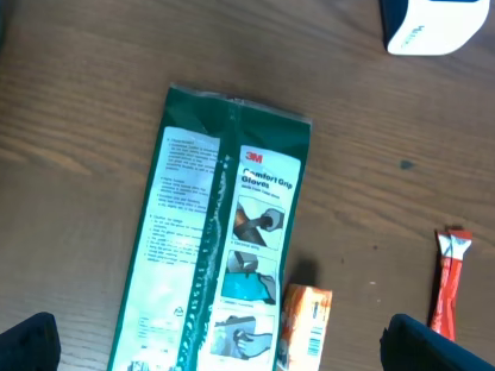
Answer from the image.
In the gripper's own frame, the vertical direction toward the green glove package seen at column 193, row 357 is down.
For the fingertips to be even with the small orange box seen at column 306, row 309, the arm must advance 17.7 cm.
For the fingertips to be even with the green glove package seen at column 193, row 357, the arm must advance 15.2 cm.
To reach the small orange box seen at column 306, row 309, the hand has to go right.
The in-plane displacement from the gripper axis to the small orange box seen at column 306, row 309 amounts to 7.4 cm to the right and 15.2 cm down.
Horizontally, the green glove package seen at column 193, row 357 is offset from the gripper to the left.
